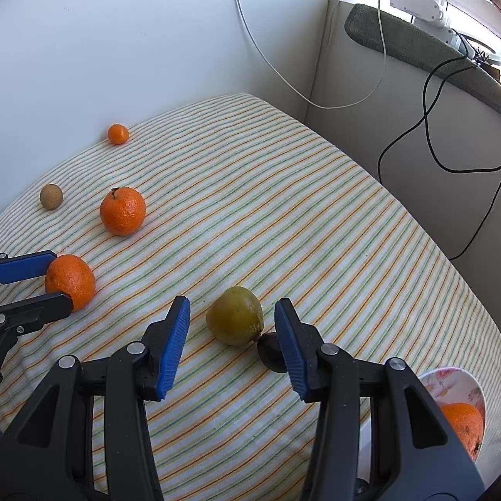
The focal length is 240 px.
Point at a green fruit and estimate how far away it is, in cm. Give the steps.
Pixel: (236, 321)
Endpoints: (216, 298), (257, 338)
Span in pixels = √((257 − 216)² + (338 − 298)²) = 57 px
Actual span ≈ 3.2 cm
Depth = focal length × actual span ÷ span in pixels = 240 × 3.2 ÷ 57 = 13.5 cm
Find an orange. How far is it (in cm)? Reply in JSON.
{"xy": [71, 281], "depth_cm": 12.5}
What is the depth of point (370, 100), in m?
0.30
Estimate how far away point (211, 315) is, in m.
0.13
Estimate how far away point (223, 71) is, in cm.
27.4
